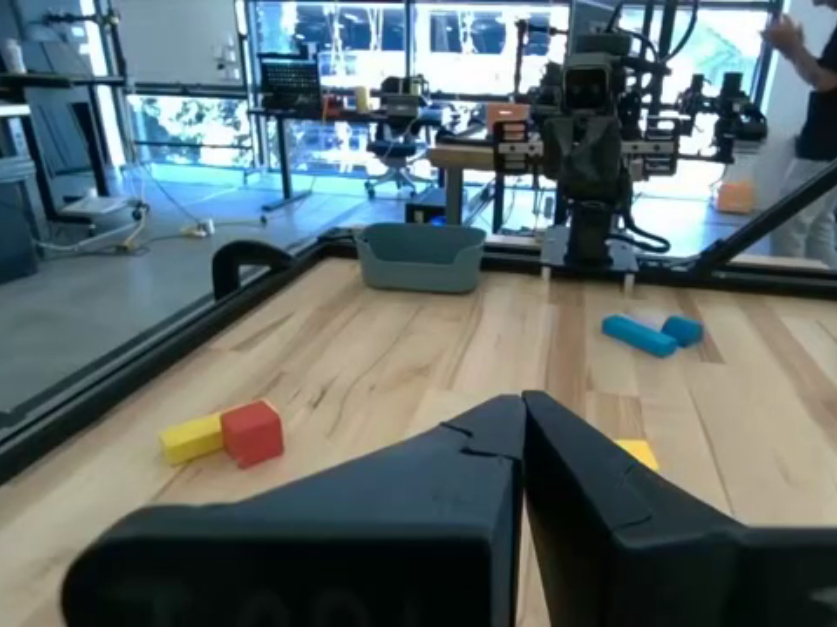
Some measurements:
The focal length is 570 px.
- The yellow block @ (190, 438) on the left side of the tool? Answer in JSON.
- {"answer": true}
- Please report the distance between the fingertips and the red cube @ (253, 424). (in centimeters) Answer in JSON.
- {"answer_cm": 30.5}
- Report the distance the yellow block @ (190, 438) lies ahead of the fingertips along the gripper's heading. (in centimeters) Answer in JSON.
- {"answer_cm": 22.7}
